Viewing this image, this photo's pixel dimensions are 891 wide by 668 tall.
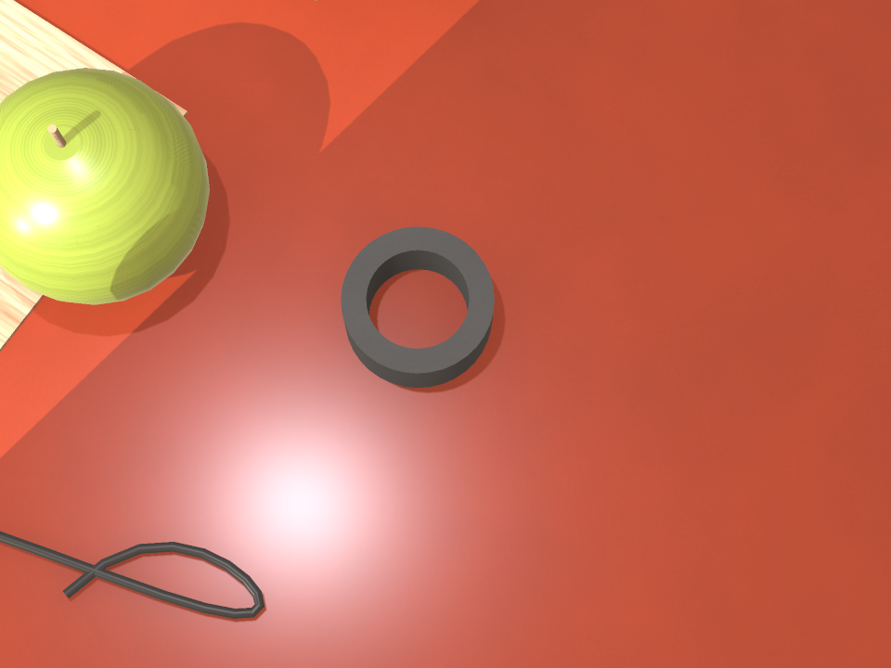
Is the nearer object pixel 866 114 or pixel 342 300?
pixel 342 300

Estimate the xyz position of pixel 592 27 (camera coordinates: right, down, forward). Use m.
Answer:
(0.051, -0.106, 0.477)

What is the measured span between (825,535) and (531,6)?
0.666ft

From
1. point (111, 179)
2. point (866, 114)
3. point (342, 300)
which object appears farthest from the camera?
point (866, 114)

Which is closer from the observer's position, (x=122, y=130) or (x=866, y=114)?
(x=122, y=130)

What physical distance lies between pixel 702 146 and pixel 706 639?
6.39 inches

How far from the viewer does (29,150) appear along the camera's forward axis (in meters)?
0.39

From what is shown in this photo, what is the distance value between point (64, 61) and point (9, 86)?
0.02m

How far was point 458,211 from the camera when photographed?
0.46m

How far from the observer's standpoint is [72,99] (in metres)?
0.40

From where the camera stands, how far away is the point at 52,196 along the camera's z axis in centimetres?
38.9

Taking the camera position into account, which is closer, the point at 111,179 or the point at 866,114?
the point at 111,179

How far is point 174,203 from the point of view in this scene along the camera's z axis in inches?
15.91

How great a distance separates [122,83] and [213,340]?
8.7cm

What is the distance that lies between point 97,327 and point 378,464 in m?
0.10

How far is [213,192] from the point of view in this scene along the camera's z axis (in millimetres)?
460

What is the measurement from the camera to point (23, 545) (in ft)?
1.39

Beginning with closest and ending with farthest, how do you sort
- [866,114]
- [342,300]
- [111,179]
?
[111,179], [342,300], [866,114]

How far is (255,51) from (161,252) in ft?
0.33

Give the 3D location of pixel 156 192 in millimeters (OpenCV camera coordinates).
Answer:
(-83, -41, 399)

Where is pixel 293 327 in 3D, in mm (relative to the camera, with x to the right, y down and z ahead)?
(-49, -2, 447)

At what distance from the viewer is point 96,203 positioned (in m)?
0.39

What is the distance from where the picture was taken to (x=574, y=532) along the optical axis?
43.0cm
